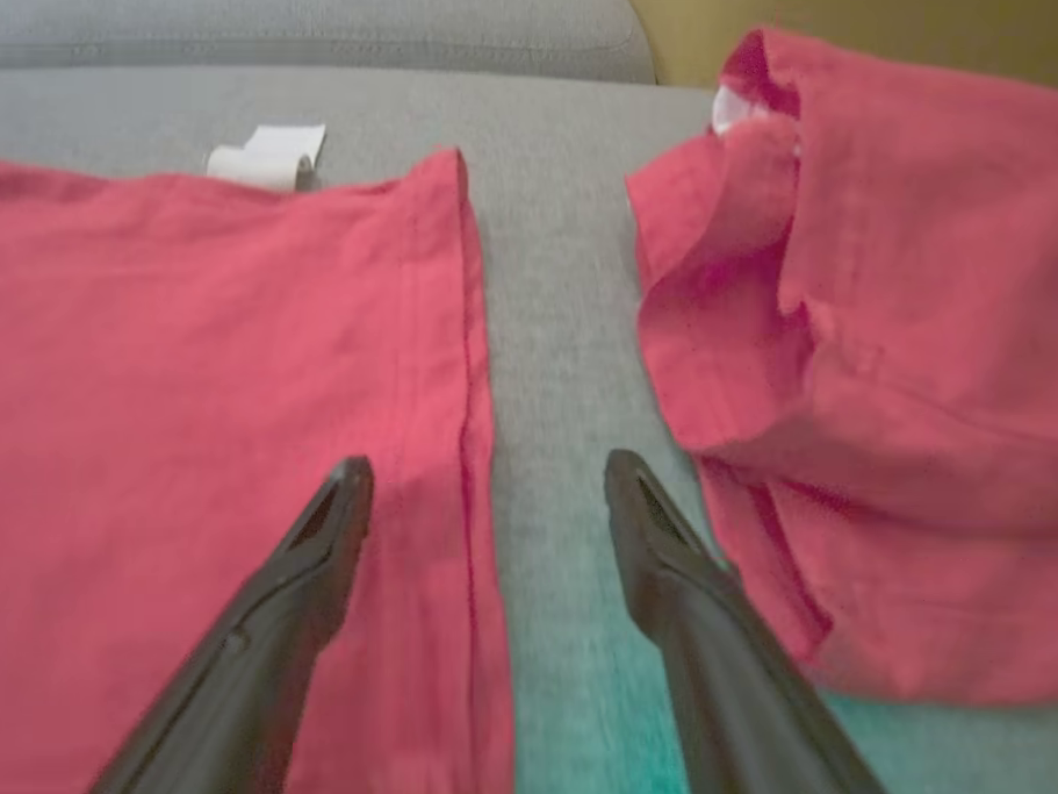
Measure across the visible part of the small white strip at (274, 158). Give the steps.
Real size: about 3.4 cm
Edge pixels: (208, 158), (317, 158)
Apparent size = 317 - 208 = 109 px
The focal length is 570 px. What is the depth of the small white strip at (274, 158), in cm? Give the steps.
Distance = focal length * real size / apparent size = 570 * 3.4 / 109 = 17.8 cm
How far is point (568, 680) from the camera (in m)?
0.100
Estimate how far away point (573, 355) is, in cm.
14.5
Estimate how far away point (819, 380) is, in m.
0.102
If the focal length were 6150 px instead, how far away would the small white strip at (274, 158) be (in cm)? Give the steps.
Distance = focal length * real size / apparent size = 6150 * 3.4 / 109 = 191.8 cm
